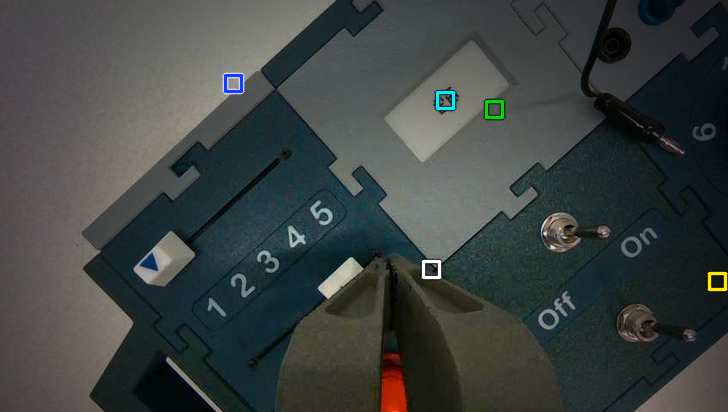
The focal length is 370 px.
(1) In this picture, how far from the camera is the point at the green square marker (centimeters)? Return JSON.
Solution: {"answer_cm": 15.3}
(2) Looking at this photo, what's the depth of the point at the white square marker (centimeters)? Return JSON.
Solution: {"answer_cm": 15.7}
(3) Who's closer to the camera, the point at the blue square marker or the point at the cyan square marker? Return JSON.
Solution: {"answer": "point at the cyan square marker"}
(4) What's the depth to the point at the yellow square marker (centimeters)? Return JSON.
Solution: {"answer_cm": 16.1}
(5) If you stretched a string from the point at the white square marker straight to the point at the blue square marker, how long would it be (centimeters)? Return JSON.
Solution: {"answer_cm": 17.1}
